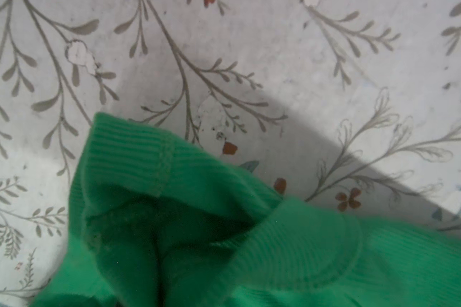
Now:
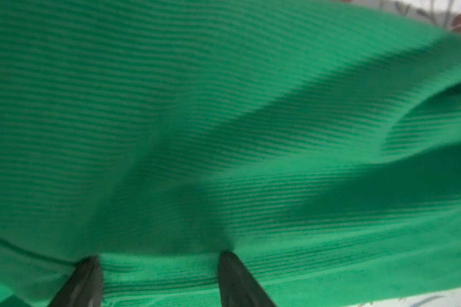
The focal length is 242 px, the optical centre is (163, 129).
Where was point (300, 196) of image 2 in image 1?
out of view
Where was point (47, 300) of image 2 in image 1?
out of view
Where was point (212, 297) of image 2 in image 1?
out of view
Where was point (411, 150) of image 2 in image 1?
out of view
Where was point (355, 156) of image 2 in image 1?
out of view
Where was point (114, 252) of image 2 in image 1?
out of view
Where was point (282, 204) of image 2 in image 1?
out of view
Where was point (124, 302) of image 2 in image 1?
out of view
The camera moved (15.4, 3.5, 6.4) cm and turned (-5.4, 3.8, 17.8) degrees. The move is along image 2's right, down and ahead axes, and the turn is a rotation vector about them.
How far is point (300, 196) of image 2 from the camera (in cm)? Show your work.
In image 1: out of view, so can't triangulate
Depth ≈ 9.3 cm
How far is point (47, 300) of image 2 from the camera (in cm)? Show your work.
In image 1: out of view, so can't triangulate
Depth ≈ 8.9 cm
